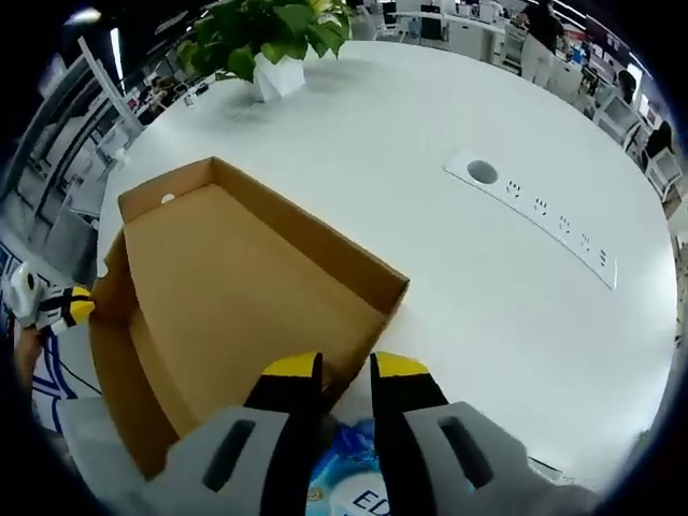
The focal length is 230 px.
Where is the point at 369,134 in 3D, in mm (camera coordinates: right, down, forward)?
(33, -166, 283)

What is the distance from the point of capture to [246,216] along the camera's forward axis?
232mm

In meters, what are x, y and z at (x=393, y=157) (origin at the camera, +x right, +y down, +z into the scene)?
(0.059, -0.118, 0.255)

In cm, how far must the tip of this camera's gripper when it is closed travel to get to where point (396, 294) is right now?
4.5

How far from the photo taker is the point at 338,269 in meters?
0.181

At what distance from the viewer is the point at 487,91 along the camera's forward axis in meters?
0.314

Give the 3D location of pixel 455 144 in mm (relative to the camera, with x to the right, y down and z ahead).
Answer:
(147, -146, 252)

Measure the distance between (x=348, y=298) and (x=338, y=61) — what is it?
2.145ft

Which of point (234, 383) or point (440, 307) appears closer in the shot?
point (234, 383)

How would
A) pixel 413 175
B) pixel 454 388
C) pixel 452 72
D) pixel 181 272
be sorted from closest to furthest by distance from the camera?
pixel 454 388, pixel 181 272, pixel 413 175, pixel 452 72

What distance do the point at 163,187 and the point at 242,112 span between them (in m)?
0.314

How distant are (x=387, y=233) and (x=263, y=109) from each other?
0.404 meters

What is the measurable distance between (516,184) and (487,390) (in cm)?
23.2

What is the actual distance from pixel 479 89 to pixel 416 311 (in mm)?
475

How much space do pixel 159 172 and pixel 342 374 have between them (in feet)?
1.989

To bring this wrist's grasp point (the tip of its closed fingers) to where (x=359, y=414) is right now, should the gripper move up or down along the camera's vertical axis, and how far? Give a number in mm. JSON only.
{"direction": "down", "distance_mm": 73}

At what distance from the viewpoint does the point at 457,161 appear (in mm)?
238

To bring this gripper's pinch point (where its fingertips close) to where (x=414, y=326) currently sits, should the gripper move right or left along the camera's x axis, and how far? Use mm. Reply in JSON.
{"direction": "right", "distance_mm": 45}

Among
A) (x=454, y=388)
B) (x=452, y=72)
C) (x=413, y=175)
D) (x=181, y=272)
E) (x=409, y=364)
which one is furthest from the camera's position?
(x=452, y=72)

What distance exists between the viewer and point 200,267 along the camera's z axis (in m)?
0.174

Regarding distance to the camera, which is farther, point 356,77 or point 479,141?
point 356,77

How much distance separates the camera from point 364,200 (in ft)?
0.768

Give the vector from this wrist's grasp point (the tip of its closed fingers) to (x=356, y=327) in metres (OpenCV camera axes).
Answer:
(-0.003, -0.002, 0.031)

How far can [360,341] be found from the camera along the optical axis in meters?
0.150

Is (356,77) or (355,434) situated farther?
(356,77)

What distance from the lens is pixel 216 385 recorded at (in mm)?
108

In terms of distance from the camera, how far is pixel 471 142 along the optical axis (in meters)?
0.250
